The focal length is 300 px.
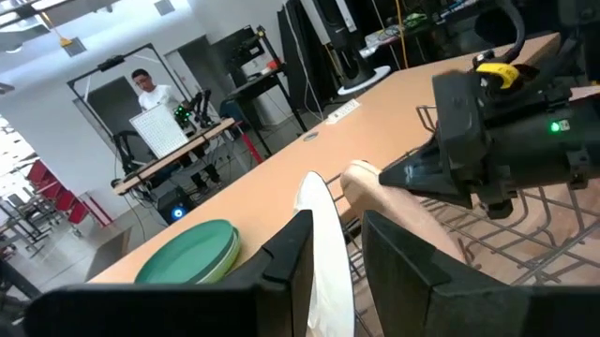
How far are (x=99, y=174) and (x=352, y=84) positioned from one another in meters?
4.41

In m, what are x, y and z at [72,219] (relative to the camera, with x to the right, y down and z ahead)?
(-3.663, 0.777, 4.785)

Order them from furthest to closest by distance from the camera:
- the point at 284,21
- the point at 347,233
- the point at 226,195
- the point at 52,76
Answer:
the point at 52,76
the point at 284,21
the point at 226,195
the point at 347,233

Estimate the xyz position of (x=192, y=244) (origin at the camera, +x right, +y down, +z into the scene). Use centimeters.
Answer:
(-29.6, 19.9, 81.4)

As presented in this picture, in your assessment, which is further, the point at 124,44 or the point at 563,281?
the point at 124,44

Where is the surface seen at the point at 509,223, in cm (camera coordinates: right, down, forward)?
(29.1, 7.4, 42.2)

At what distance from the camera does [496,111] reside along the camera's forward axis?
233 millimetres

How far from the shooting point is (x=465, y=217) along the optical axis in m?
0.47

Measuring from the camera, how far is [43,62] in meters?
4.18

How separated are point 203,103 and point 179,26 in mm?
2066

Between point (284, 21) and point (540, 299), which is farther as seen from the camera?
point (284, 21)

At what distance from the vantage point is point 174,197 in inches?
106.83

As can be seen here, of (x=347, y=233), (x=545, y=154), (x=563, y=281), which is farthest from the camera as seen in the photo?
(x=347, y=233)

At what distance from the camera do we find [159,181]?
3.22m

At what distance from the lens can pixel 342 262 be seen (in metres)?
0.26

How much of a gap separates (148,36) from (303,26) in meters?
2.49

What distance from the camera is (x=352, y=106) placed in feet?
4.66

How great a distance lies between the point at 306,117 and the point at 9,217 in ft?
15.22

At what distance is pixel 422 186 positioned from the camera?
0.26 m

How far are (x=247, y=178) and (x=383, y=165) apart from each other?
662mm

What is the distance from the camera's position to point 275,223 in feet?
2.56

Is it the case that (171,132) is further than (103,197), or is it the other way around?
(103,197)

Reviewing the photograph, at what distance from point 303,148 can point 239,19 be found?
4.28 meters
